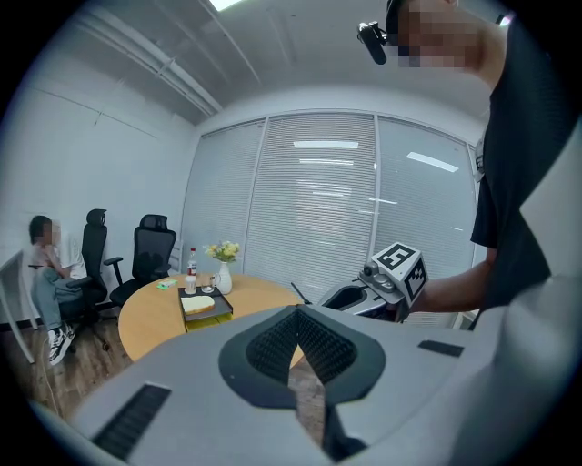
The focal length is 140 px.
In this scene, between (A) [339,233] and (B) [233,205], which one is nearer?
(A) [339,233]

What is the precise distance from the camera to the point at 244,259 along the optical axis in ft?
4.179

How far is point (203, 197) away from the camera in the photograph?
1455mm

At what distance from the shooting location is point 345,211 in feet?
3.387

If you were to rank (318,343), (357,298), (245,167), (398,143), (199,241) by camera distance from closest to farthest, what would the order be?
(318,343)
(357,298)
(398,143)
(245,167)
(199,241)

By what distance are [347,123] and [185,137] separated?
218.6cm

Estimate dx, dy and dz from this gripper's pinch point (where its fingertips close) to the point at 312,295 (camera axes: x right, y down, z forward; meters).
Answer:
(0.156, 0.461, 0.979)

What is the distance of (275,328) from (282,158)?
1351 millimetres

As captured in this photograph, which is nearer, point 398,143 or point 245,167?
point 398,143

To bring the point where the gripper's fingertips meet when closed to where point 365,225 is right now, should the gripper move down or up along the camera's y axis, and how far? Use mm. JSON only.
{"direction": "up", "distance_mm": 123}

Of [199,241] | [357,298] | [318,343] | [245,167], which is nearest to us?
[318,343]

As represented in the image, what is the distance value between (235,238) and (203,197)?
2.342 ft

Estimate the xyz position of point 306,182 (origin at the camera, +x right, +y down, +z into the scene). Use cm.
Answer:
(11.9, -44.0, 111.8)

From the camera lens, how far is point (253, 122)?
51.17 inches

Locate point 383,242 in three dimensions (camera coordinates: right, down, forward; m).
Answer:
(0.696, 0.064, 0.945)

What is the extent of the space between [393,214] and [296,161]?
93.2cm

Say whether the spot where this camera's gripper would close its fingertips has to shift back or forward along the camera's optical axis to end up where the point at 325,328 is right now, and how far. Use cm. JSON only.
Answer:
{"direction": "back", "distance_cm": 4.1}

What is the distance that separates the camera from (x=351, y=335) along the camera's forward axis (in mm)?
56

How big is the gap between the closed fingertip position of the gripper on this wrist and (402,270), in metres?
0.163

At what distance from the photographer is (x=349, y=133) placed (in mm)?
1019

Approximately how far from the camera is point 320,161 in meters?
1.088

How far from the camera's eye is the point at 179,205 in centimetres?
153.7

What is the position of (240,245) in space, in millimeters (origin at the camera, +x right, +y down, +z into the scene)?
(-512, 109, 1291)

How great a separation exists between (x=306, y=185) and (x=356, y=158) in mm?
485

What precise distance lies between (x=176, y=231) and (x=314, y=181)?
1861 millimetres

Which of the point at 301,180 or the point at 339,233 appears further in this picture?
the point at 301,180

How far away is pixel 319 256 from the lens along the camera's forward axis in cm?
108.2
